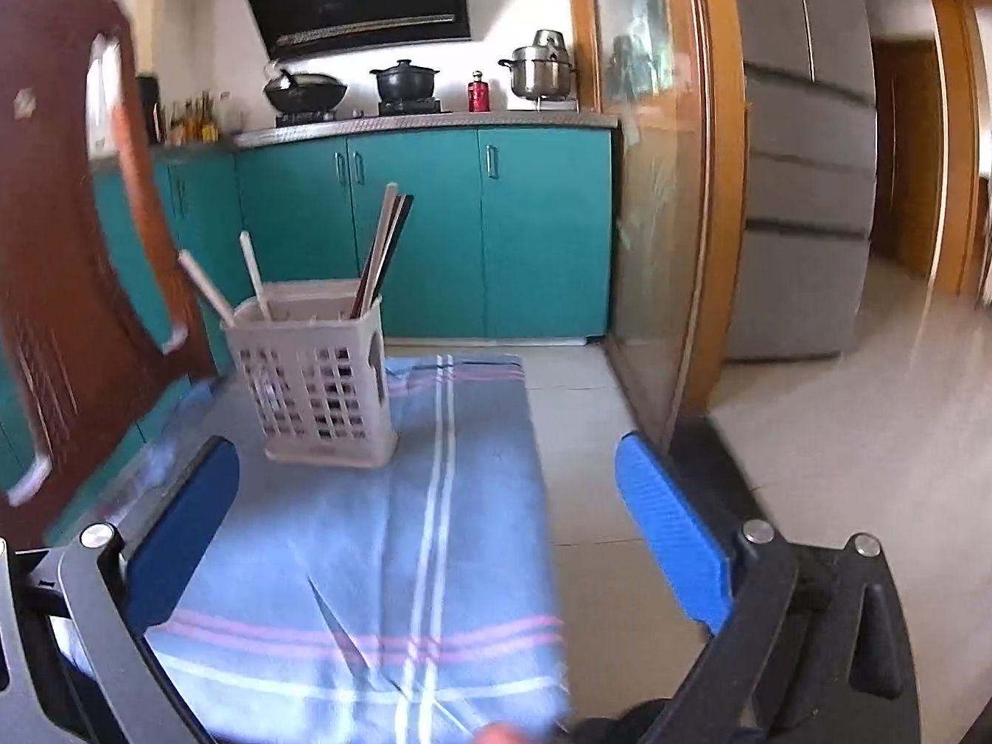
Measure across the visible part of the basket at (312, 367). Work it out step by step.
Real size: about 18.7 cm
Opposite edges: (298, 282), (321, 463)
Apparent size = sqrt((321 - 298)^2 + (463 - 282)^2) = 182 px
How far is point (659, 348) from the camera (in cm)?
101.0
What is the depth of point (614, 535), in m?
0.807
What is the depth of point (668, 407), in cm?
92.2
